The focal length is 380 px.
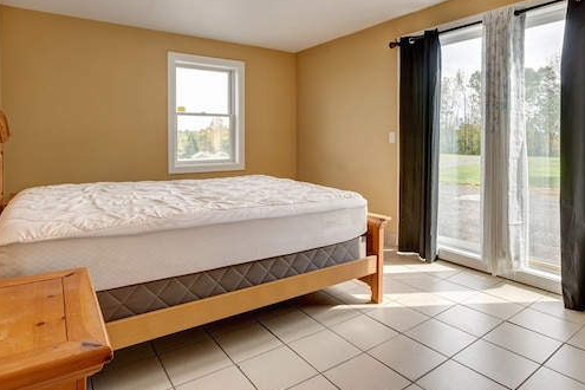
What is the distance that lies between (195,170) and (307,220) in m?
2.65

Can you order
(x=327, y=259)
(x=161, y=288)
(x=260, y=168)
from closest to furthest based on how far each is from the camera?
(x=161, y=288) → (x=327, y=259) → (x=260, y=168)

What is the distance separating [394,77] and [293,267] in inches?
98.9

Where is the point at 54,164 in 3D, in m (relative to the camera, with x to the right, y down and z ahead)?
(-2.33, -0.30, 3.74)

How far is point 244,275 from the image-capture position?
2.06 m

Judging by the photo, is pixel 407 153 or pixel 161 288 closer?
pixel 161 288

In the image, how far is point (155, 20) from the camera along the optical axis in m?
3.81

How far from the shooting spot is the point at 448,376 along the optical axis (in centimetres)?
181

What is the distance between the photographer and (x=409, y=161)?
12.1 ft

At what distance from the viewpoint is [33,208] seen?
1961mm

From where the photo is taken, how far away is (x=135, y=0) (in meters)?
3.30

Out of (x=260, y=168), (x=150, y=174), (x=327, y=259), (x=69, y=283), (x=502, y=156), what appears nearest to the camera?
(x=69, y=283)

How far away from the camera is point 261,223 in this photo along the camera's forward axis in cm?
209

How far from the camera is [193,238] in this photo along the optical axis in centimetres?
187

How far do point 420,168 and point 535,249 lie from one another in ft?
3.79

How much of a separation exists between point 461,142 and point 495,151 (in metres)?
0.44

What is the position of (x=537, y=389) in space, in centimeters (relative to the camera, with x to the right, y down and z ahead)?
(110, 87, 170)

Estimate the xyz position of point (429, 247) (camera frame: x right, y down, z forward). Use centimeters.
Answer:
(128, 49, 352)

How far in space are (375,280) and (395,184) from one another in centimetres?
159

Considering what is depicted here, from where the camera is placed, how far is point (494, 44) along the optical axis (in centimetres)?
294

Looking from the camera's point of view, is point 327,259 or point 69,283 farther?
point 327,259

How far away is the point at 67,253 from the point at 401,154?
10.1 feet

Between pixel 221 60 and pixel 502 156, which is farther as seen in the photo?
pixel 221 60
